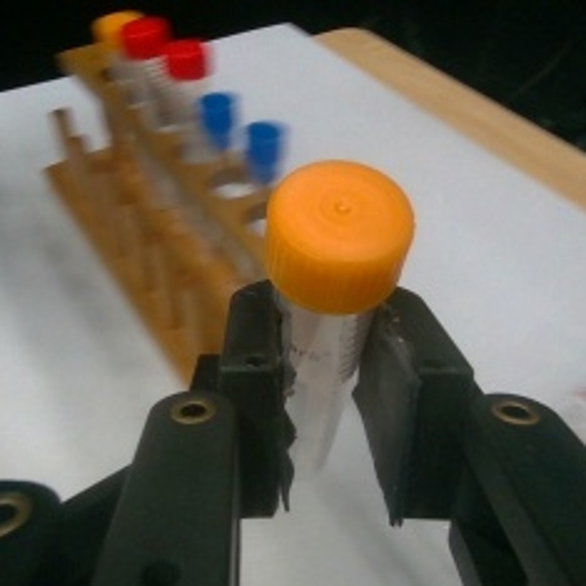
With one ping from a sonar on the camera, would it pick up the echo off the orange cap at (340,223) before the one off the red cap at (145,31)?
yes
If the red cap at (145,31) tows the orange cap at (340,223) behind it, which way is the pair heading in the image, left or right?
left
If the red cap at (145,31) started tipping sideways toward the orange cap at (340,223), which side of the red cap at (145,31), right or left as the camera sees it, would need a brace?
right
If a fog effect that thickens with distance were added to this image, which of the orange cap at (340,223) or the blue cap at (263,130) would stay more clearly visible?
the orange cap
